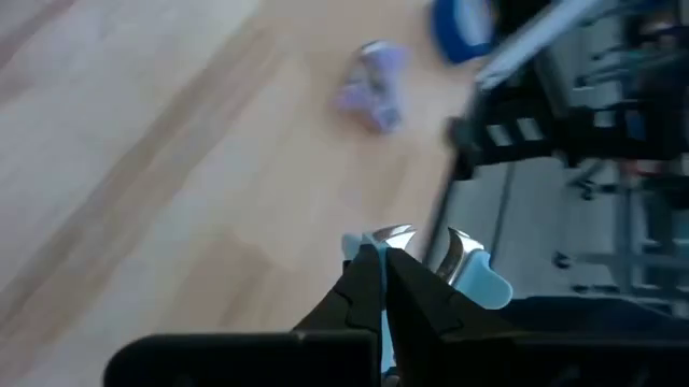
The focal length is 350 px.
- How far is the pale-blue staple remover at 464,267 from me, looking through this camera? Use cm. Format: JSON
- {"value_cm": 12.2}
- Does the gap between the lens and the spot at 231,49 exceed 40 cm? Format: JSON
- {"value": false}
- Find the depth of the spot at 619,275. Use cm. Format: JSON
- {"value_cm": 335.3}
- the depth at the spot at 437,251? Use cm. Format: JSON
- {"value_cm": 27.0}
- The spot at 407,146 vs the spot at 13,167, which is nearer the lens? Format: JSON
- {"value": "spot at 13,167"}
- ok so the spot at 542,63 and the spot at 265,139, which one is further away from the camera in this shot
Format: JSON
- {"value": "spot at 542,63"}
